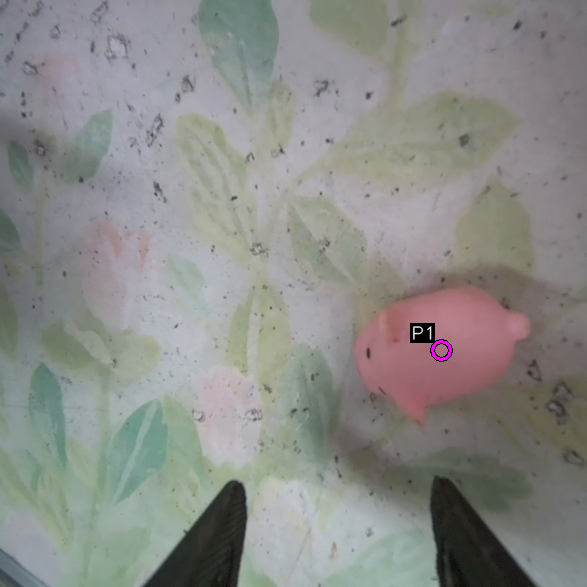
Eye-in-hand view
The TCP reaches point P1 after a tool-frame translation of 2.9 cm to the right, 3.8 cm up and 1.3 cm forward.
